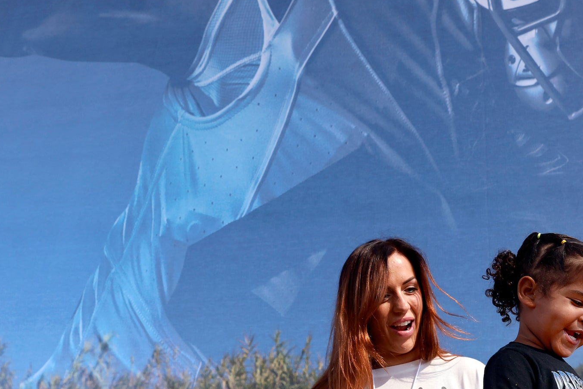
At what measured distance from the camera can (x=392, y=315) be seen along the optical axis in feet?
4.19

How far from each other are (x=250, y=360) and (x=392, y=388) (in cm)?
101

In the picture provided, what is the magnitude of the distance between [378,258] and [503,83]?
1.24m

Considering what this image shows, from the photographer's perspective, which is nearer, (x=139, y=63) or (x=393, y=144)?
(x=393, y=144)

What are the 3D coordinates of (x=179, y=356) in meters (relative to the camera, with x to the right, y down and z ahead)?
(-0.32, 0.46, 2.28)

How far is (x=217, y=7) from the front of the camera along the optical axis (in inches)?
110

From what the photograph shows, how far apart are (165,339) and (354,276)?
3.87ft

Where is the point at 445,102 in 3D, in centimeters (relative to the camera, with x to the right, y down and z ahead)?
(47, -28, 237)

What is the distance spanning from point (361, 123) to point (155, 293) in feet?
2.64

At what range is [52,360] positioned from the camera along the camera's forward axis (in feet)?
7.90

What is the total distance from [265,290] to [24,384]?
0.76 metres

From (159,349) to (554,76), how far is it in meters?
1.41

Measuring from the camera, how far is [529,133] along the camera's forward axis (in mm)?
2236

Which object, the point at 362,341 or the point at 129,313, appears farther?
the point at 129,313

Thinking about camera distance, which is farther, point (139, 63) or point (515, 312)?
point (139, 63)

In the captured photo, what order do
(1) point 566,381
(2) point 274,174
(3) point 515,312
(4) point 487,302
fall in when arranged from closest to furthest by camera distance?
(1) point 566,381
(3) point 515,312
(4) point 487,302
(2) point 274,174

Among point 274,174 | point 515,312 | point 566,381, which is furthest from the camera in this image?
point 274,174

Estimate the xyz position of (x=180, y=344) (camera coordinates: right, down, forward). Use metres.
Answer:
(-0.31, 0.43, 2.30)

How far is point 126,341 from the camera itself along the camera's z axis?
2351 millimetres

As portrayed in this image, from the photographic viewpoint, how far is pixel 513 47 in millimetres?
2360

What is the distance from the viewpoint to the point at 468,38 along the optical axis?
2.43 metres

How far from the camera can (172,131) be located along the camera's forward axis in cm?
264

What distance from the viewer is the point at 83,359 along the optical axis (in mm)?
2371
